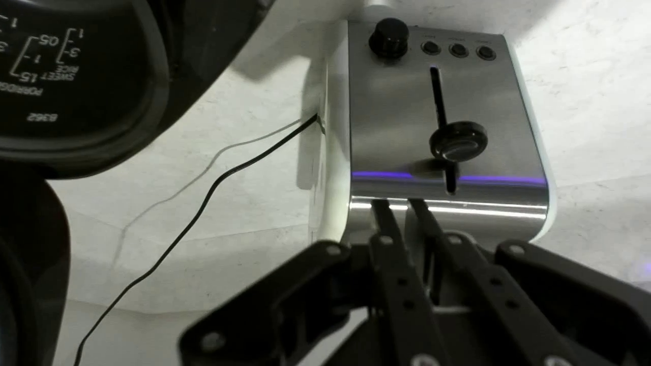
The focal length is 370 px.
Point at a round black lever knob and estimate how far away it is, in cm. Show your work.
Position in the image: (460, 140)
Opposite edges: (429, 147), (486, 136)
Size in the image = √((486 - 429)² + (147 - 136)²) = 58 px
Physical size ≈ 3.2 cm
Distance from the camera = focal length · physical size / size in the image = 370 · 3.2 / 58 = 20.4 cm
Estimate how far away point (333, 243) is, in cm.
12.3
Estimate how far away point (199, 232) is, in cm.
76.2
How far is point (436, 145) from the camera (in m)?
0.225
